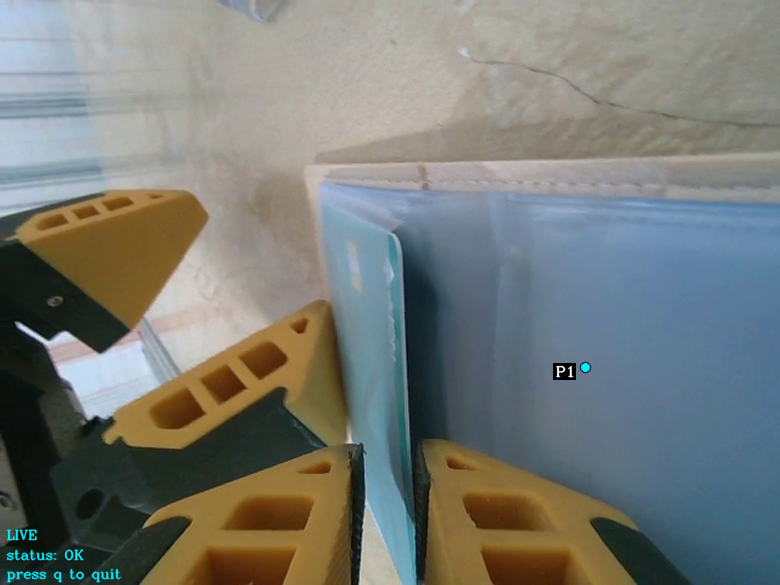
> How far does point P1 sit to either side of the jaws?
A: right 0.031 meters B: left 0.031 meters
A
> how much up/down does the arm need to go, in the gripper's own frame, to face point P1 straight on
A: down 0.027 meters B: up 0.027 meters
B
